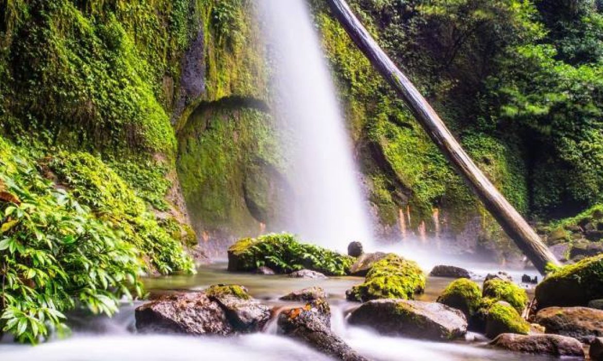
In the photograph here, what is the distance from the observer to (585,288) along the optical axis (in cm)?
534

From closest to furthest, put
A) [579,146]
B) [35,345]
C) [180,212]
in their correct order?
[35,345], [180,212], [579,146]

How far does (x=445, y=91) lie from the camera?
15.4m

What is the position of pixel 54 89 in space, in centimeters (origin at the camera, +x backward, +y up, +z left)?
(-814, 156, 423)

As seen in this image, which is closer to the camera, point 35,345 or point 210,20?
point 35,345

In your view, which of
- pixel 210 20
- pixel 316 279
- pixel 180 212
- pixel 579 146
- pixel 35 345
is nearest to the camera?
pixel 35 345

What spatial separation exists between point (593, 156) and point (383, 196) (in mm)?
6781

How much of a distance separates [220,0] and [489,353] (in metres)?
10.3

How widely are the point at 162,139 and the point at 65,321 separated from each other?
634 cm

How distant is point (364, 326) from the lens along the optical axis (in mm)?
4754

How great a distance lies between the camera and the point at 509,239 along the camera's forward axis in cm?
1323

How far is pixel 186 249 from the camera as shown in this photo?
8.41m

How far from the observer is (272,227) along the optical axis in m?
11.7

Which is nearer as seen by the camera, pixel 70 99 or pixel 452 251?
pixel 70 99

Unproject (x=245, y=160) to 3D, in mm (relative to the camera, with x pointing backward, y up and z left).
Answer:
(-11836, 495, 1394)

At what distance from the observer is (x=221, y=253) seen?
10.7m

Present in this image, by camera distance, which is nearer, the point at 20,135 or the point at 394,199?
the point at 20,135

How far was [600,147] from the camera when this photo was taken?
1434 cm

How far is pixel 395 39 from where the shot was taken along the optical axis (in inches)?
602

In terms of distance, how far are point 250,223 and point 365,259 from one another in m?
3.92

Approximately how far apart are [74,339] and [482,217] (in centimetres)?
1197

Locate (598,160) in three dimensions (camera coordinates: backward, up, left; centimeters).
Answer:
(-1426, 61, -891)

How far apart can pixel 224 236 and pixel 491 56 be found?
10.6 metres
